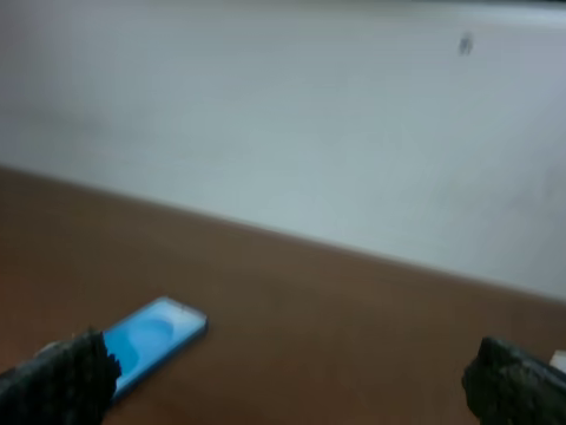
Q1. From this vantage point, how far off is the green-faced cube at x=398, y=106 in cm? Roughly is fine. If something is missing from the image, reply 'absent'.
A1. absent

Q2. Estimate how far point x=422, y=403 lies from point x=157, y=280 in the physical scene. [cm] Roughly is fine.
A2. 35 cm.

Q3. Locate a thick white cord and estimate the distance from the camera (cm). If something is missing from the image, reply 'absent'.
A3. absent

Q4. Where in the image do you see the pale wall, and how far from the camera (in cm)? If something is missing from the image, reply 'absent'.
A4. x=298, y=131, 64 cm

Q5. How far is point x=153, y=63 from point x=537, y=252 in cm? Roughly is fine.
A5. 71 cm.

